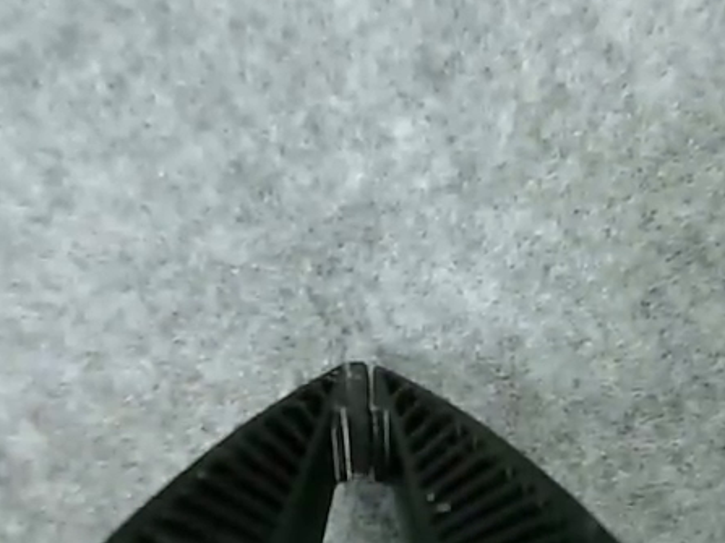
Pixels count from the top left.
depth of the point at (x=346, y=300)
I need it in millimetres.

Roughly 128 mm.

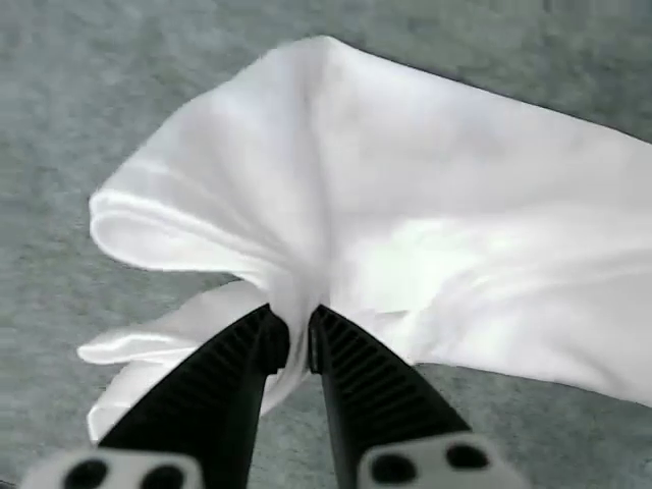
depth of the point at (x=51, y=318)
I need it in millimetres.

Roughly 230 mm.

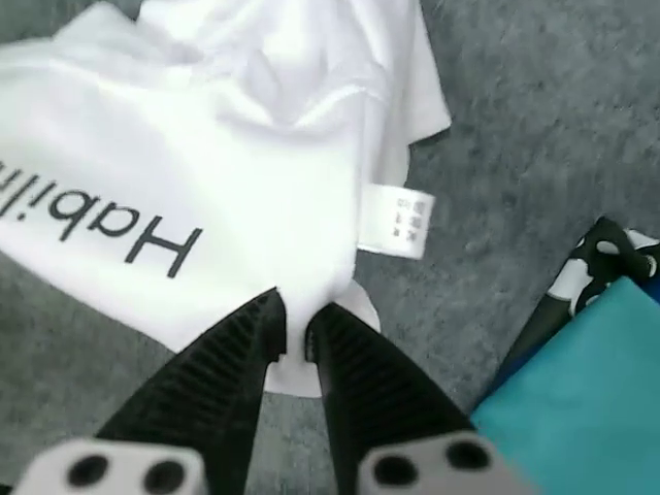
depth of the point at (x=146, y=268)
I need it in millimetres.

Roughly 158 mm.

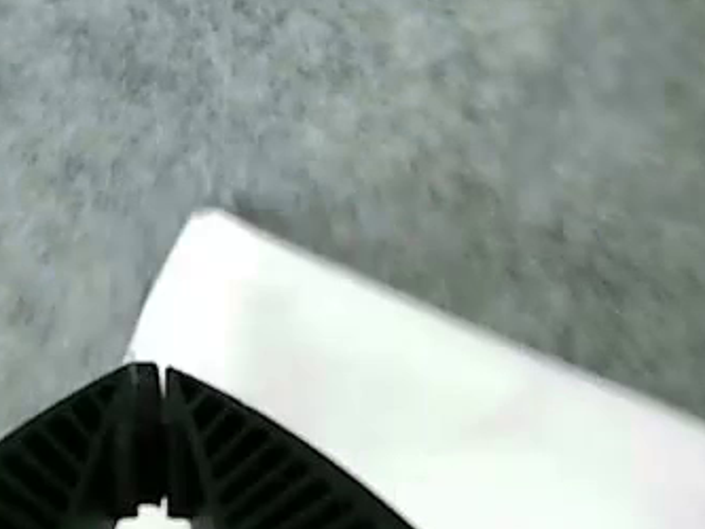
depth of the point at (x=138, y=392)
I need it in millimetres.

Roughly 119 mm.

